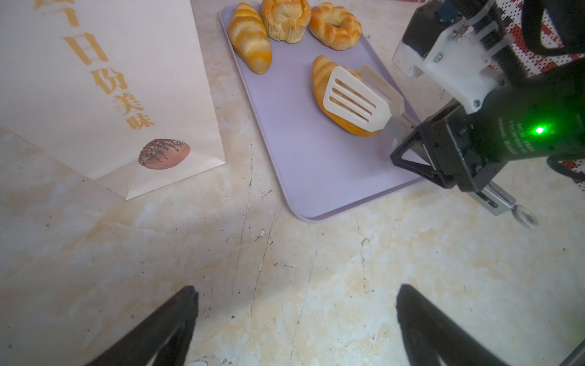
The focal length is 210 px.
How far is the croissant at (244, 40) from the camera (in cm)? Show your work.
Actual size: about 5.4 cm
Edges: (233, 46), (266, 31)
Size in pixels = sqrt((266 - 233)^2 + (46 - 31)^2) = 36 px
Distance = focal length * actual size / size in pixels = 210 * 5.4 / 36 = 31.5 cm
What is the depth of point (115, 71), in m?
0.118
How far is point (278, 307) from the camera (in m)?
0.207
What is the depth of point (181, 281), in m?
0.197
